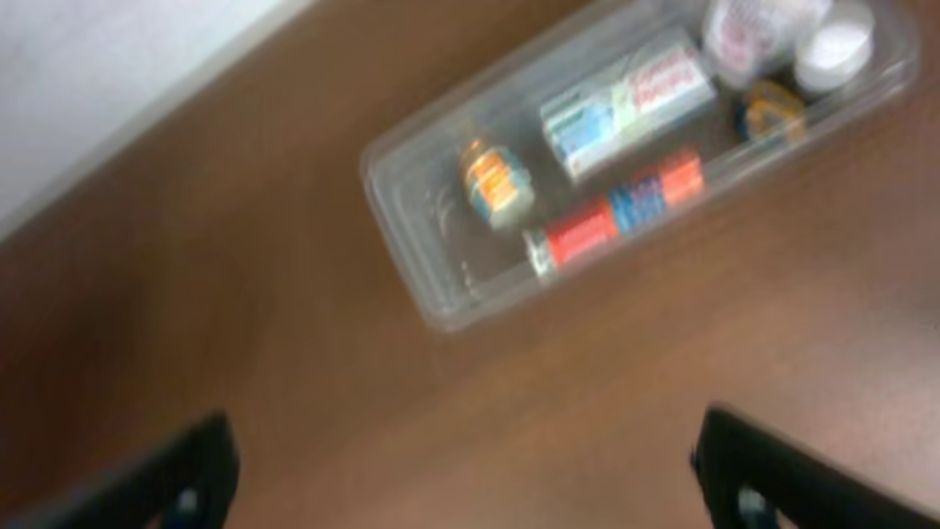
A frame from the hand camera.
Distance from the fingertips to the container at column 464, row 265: 12.5 inches.
